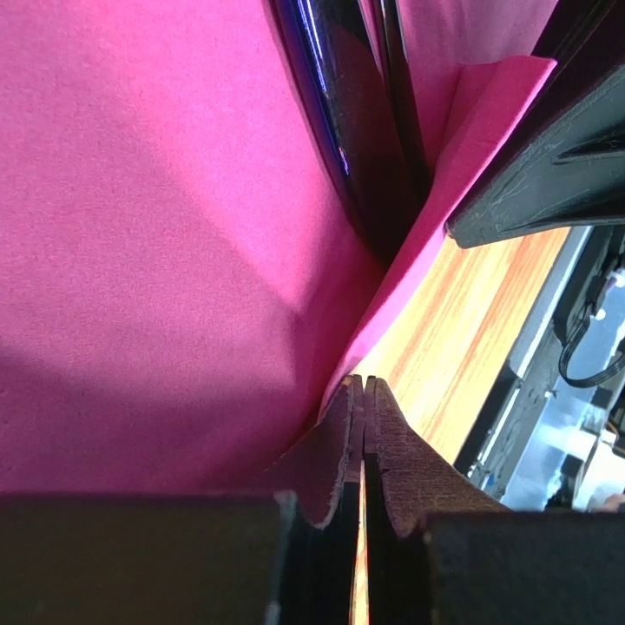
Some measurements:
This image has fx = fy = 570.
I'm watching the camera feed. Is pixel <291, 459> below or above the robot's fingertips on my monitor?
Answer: Below
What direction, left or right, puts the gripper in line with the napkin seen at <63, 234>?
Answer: Left
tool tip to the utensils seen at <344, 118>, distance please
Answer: 7.3 cm
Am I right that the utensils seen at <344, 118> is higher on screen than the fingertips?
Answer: Yes
